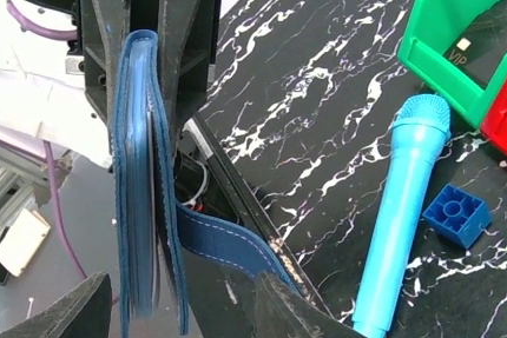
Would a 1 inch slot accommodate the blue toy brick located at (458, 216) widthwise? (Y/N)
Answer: N
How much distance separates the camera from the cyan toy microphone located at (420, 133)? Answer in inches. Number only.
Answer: 15.8
